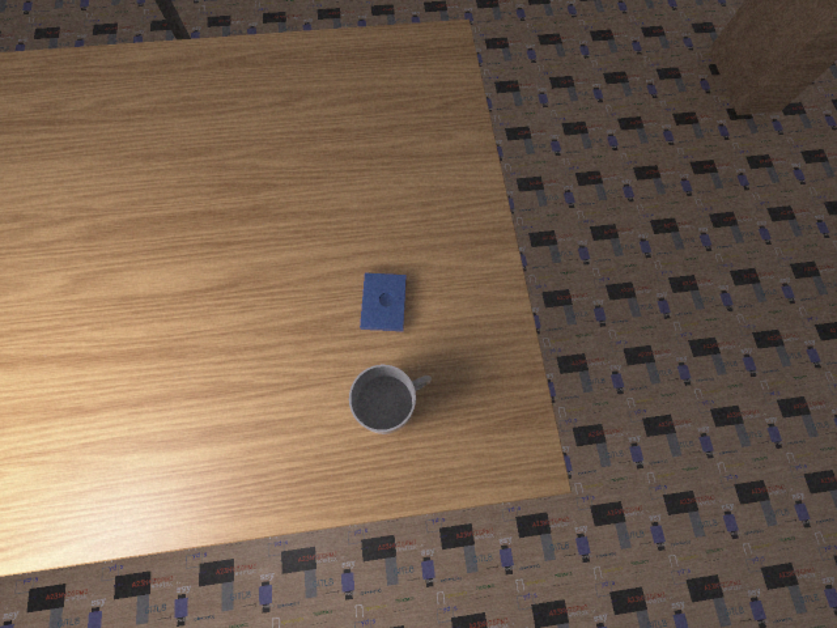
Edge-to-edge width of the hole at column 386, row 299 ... 25 millimetres
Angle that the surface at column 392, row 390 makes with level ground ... 0 deg
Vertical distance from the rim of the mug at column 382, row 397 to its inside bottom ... 77 millimetres
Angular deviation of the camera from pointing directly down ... 18 deg
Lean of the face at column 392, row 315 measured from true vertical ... 90 deg
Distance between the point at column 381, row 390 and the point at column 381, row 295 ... 158 millimetres
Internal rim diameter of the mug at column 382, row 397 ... 88 millimetres
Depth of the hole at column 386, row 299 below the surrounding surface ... 6 millimetres
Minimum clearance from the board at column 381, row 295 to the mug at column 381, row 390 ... 73 millimetres
